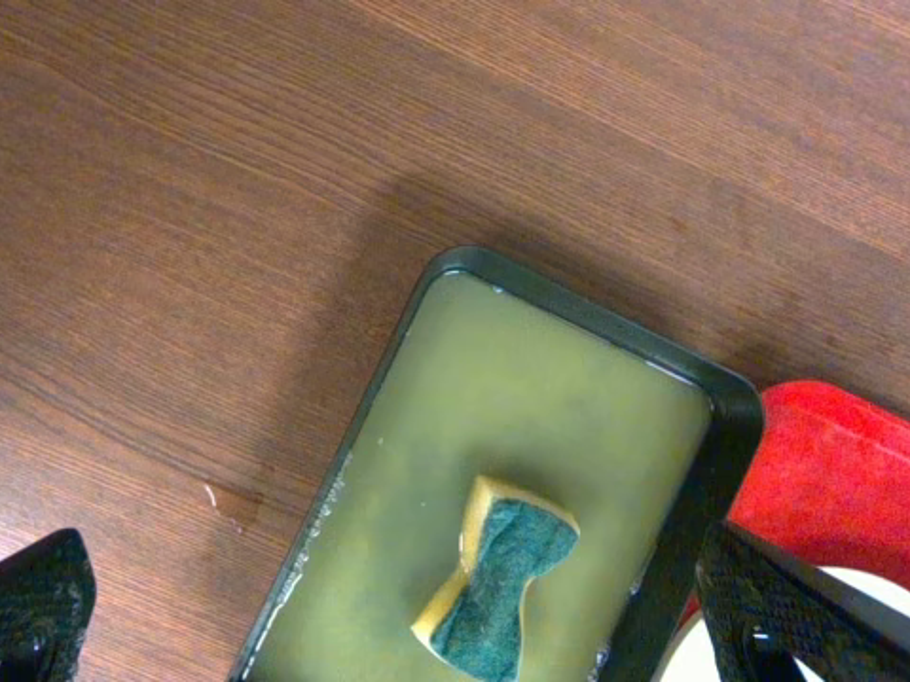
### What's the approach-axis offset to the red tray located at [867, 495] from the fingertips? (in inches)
7.9in

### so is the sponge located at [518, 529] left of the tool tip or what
No

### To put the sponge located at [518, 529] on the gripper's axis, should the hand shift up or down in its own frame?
Down

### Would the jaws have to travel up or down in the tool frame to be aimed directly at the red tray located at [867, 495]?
Down

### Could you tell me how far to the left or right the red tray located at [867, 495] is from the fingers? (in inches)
10.4in right

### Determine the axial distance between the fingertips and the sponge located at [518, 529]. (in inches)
6.4in

